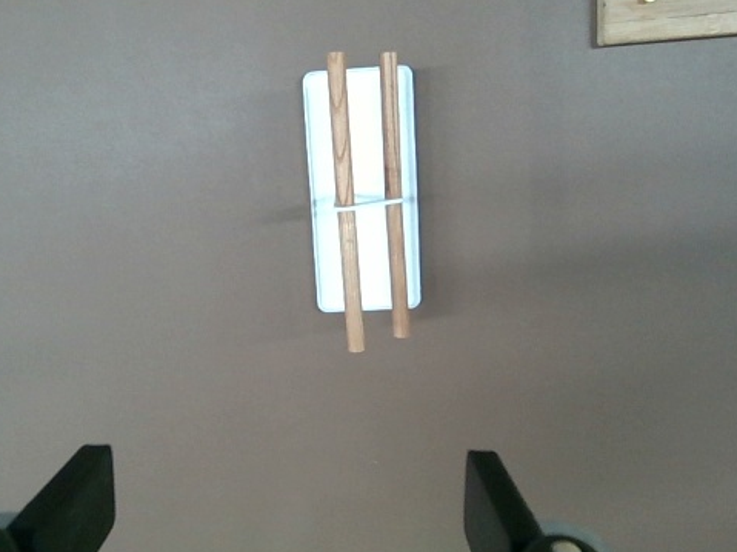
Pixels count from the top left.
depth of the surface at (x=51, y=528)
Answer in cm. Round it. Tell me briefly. The range from the camera to the surface at (x=51, y=528) is 12 cm.
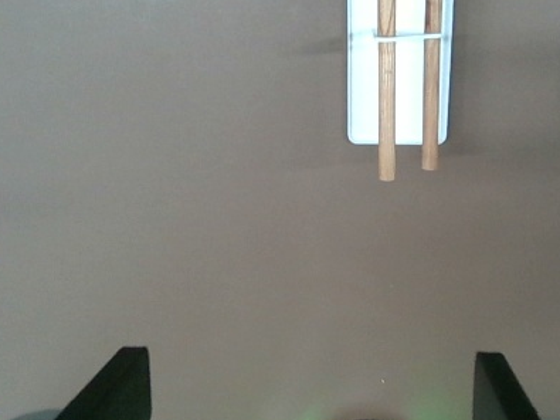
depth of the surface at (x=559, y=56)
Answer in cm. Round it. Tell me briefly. The range from the camera to the surface at (x=559, y=56) is 53 cm.
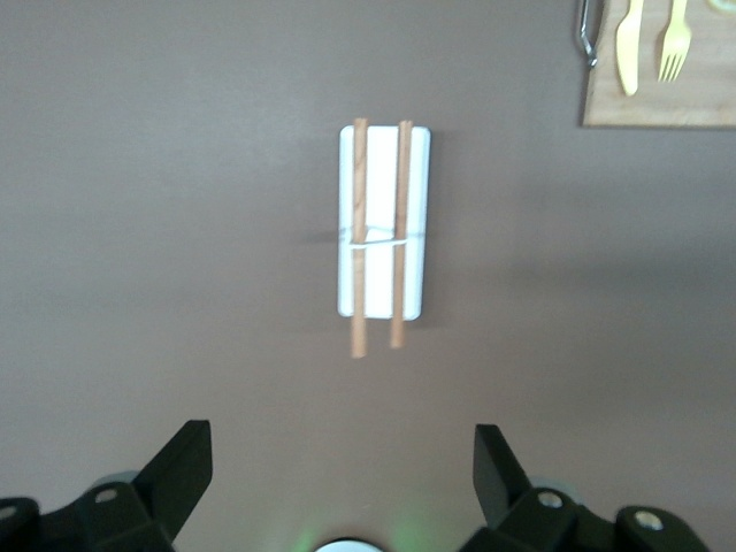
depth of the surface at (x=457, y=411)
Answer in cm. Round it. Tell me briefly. The range from the camera to the surface at (x=457, y=411) is 63 cm.
